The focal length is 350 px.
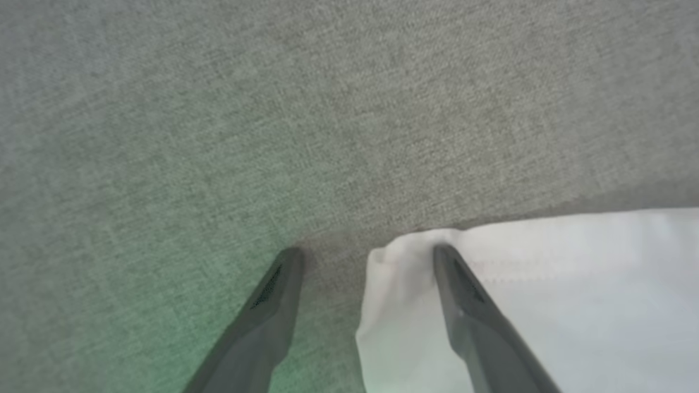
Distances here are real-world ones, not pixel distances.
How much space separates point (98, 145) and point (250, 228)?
5.1 cm

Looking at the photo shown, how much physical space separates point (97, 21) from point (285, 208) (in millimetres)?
78

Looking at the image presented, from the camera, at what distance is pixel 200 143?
106mm

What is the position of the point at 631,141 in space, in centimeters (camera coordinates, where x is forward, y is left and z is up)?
(10.2, -8.9, 1.7)

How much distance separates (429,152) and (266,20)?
62 millimetres

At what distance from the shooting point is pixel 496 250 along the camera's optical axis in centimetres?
9.8

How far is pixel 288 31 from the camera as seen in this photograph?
103mm

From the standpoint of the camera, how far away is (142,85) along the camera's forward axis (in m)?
0.105

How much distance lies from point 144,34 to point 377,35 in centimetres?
6.8

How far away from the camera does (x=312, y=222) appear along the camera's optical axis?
0.352 feet

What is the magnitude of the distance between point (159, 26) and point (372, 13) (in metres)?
0.062

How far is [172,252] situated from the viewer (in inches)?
4.30

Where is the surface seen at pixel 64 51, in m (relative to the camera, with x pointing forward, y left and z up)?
(0.105, 0.084, 0.043)

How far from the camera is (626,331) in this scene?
9.5 centimetres

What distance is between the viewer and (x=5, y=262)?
0.110 metres

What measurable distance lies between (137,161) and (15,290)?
0.057 meters

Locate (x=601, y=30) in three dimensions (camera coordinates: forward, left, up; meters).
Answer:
(0.099, -0.077, 0.051)

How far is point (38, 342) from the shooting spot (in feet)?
0.368
